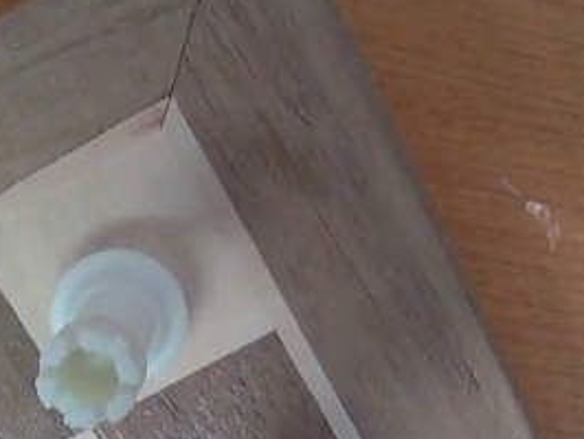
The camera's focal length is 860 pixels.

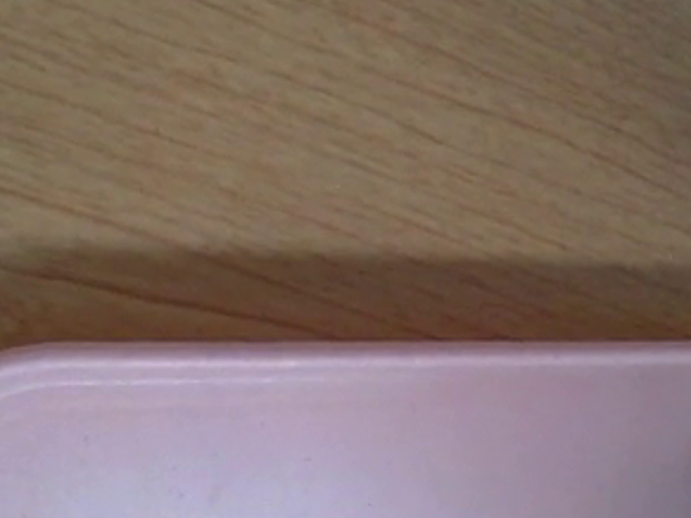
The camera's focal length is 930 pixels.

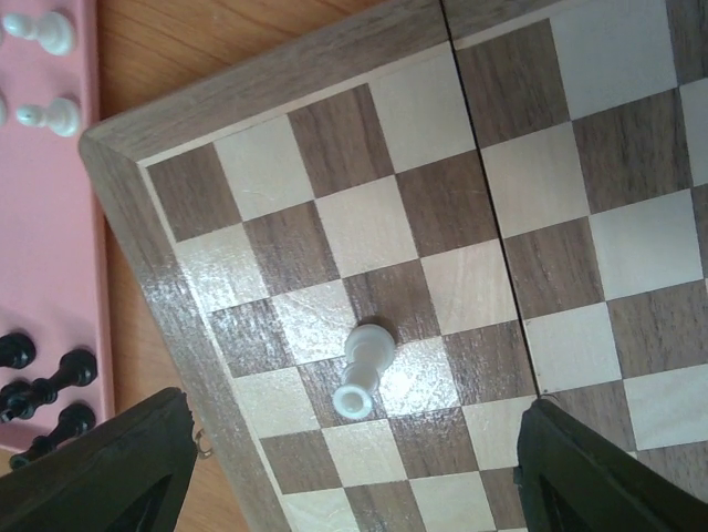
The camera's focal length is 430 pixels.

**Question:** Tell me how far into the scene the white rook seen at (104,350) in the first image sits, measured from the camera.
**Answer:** 9.0cm

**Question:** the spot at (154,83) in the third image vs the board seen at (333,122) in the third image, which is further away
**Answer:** the spot at (154,83) in the third image

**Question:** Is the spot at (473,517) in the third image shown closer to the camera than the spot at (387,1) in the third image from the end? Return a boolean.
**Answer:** false

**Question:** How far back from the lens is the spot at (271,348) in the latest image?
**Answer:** 17.6cm

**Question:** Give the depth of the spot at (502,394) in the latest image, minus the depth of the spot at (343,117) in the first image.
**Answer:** 5.0cm

